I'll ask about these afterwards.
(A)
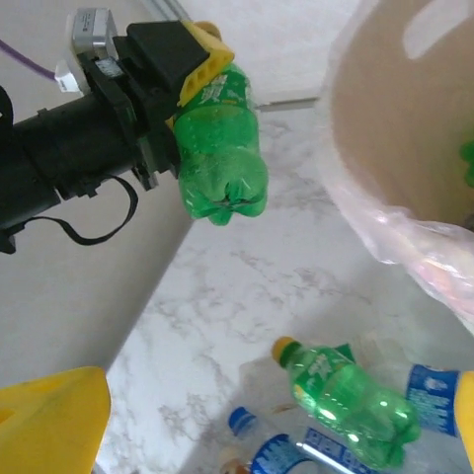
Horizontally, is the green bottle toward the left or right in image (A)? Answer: right
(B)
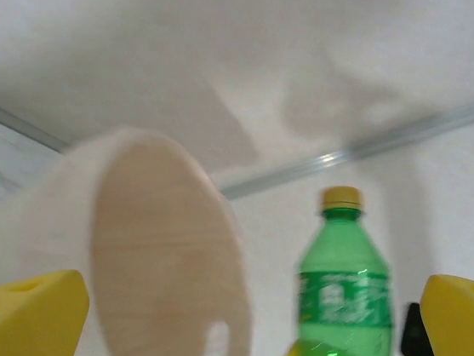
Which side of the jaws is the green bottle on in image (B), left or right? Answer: right
